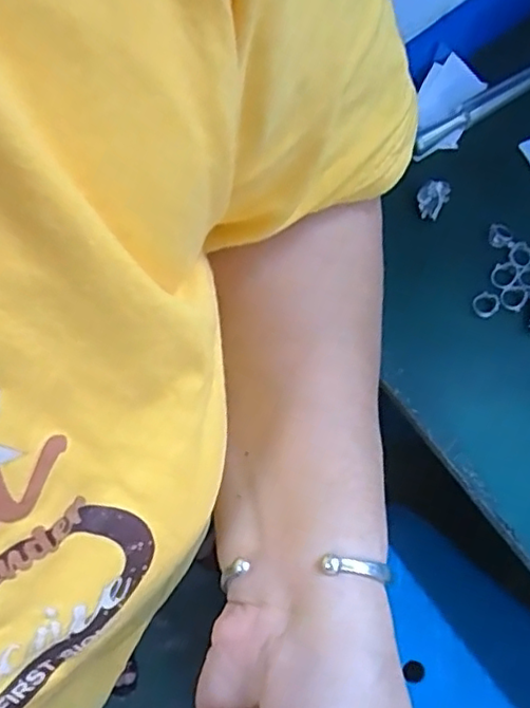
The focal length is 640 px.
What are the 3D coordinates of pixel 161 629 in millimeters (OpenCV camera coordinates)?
(-186, 509, 1140)

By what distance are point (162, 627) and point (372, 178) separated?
1.090 meters

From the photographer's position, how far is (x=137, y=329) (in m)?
0.142

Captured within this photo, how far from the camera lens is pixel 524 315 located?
56.2cm

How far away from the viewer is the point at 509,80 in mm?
620

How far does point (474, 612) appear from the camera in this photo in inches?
28.73

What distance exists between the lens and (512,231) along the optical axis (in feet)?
1.936

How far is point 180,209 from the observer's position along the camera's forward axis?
0.489 feet

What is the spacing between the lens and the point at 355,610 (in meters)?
0.187

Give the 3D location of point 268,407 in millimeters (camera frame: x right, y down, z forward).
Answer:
(2, 21, 229)

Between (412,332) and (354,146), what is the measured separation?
1.204 feet

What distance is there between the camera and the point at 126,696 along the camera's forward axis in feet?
3.642

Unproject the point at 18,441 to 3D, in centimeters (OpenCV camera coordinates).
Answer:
(-5.2, 2.0, 14.0)

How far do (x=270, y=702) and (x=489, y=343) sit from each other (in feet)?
1.463

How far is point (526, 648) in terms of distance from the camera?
2.342 feet

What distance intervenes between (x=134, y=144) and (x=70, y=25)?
2.3 centimetres

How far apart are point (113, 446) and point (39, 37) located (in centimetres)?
9.1
